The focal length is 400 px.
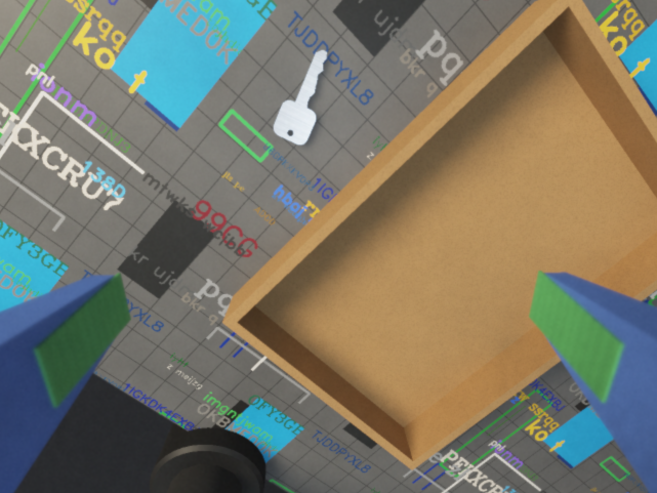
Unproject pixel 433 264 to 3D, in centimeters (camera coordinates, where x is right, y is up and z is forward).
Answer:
(7.3, -1.3, 28.0)

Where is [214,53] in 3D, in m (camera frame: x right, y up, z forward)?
(-0.065, 0.110, 0.232)

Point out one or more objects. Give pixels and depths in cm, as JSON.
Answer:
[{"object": "key", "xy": [299, 110], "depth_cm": 24.1}, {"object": "tray", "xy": [477, 236], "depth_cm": 27.4}]

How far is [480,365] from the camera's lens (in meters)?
0.31

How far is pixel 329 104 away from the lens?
0.24 metres

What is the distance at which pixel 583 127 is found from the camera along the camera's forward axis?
0.25m

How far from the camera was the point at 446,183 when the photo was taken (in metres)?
0.26

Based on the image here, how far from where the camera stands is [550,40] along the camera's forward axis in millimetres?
232

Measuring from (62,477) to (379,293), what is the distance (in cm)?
129.0

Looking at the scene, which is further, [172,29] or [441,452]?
[441,452]

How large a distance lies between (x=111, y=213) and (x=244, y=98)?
0.11 metres

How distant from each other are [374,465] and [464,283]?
18.3 centimetres

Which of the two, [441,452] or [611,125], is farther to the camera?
[441,452]

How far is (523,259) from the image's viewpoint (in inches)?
11.07

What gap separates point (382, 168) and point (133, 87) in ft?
0.50

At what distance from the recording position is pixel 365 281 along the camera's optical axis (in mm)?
282

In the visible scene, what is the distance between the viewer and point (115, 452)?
1101mm
